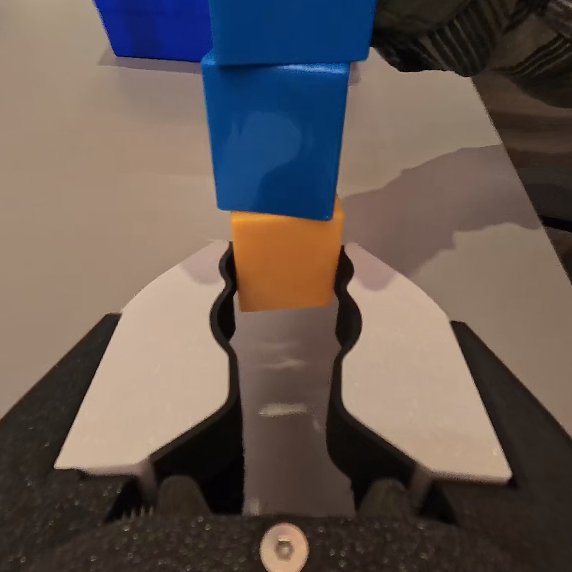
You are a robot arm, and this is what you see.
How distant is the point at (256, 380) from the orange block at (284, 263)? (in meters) roughly 0.134 metres
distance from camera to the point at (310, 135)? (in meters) roughly 0.089 metres
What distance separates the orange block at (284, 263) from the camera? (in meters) roughly 0.116 metres
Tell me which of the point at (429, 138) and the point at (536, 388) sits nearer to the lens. the point at (536, 388)
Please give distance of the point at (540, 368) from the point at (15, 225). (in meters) roughly 0.372 metres
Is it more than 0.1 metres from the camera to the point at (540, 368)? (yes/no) yes
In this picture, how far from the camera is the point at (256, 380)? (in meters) roughly 0.234 metres
